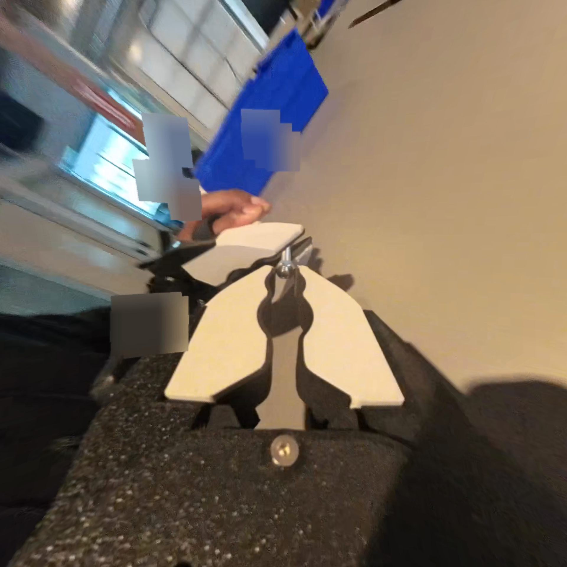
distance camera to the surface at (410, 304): 15.7cm
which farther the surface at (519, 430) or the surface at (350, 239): The surface at (350, 239)
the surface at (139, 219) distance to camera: 392.7cm
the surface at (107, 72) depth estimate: 428.9cm
